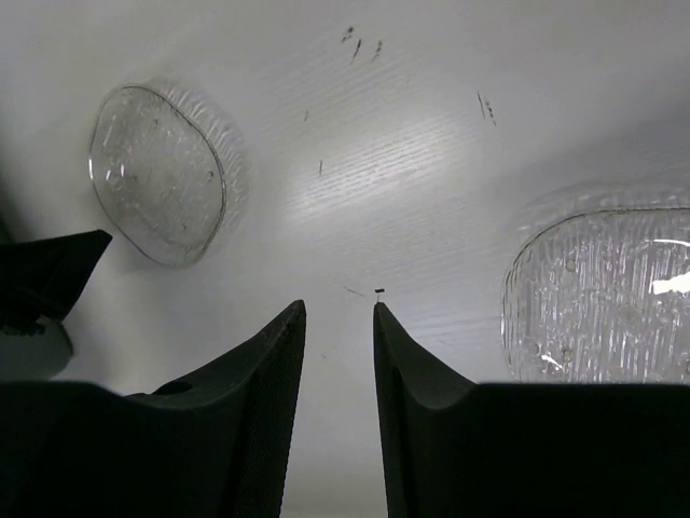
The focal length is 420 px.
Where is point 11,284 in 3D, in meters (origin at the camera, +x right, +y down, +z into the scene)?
(-0.248, 0.020, 0.302)

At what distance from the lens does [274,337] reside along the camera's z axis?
4.22 inches

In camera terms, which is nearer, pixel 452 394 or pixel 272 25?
pixel 452 394

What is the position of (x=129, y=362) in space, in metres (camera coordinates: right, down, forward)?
(-0.260, 0.123, 0.486)

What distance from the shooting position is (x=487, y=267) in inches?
10.92

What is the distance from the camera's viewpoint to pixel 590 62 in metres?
0.219

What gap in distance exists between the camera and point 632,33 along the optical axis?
20.8cm

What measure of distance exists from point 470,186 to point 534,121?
2.01 inches

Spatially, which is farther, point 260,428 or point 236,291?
point 236,291

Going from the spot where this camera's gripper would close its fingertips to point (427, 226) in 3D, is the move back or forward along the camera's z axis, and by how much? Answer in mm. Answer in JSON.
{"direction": "forward", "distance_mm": 136}

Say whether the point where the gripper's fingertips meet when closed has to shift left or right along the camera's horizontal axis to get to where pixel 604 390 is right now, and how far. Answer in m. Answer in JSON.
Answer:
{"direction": "right", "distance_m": 0.026}

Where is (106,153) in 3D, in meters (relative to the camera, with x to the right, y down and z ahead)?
(-0.229, -0.094, 0.387)

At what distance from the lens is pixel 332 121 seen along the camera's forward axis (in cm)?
28.8

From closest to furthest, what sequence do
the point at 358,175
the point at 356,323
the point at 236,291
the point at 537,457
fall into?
the point at 537,457 < the point at 358,175 < the point at 356,323 < the point at 236,291

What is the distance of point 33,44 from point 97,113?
0.087 metres

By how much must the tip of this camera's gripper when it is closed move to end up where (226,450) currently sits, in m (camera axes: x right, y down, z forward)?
(-0.012, 0.008, -0.091)

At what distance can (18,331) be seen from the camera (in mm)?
310

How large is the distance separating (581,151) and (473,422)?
0.242 m

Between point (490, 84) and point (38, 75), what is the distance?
40.7 centimetres

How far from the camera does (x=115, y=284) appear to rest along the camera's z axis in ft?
1.465

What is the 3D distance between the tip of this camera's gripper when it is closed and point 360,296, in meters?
0.177

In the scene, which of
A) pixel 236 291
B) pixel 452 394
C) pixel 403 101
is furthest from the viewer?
pixel 236 291

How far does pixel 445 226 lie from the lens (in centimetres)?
28.0

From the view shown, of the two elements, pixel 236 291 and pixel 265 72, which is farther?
pixel 236 291

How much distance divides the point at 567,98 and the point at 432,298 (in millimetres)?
149

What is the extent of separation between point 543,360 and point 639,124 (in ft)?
0.507

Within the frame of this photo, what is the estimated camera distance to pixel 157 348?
454 millimetres
